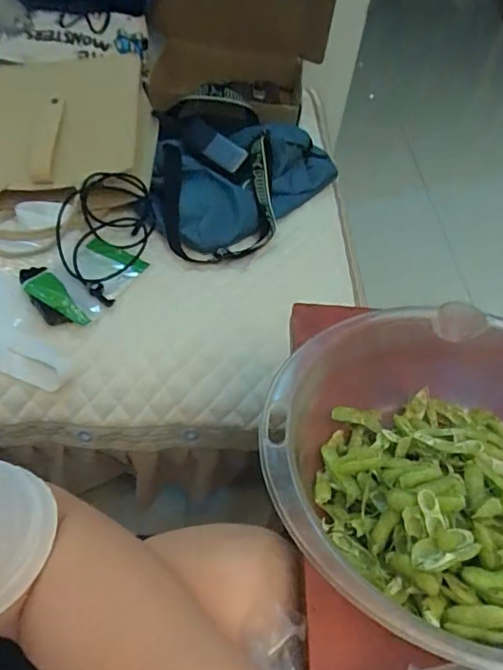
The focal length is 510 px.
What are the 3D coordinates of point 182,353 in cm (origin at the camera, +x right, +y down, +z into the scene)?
(-10.0, 2.7, 74.6)

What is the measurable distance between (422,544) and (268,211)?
0.67m

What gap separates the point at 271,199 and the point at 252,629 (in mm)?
752

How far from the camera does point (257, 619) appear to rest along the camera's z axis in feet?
1.11

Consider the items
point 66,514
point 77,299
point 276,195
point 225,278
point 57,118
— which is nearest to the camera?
point 66,514

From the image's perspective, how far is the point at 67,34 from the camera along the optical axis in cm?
102.4

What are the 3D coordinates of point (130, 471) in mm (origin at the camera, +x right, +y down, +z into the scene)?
(-197, 222, 828)

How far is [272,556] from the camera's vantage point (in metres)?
0.38

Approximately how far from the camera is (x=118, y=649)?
0.953 feet

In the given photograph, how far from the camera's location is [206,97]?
0.95 metres

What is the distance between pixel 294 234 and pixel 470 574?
0.68 meters

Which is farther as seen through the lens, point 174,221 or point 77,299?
point 174,221

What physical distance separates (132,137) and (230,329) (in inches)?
22.13

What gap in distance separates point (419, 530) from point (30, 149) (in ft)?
3.69

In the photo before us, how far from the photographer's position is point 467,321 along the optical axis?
389 mm

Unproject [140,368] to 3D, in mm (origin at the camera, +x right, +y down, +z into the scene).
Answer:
(-158, 48, 729)

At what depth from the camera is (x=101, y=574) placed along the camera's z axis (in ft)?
1.04

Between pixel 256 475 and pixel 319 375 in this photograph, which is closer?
pixel 319 375

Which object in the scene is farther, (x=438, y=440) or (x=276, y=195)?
(x=276, y=195)

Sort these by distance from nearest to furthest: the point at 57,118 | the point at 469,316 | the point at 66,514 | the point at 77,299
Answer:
the point at 66,514 → the point at 469,316 → the point at 77,299 → the point at 57,118

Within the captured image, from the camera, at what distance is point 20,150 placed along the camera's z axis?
1.12 meters

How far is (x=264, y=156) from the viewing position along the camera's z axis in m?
0.90

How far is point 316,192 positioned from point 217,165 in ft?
0.65
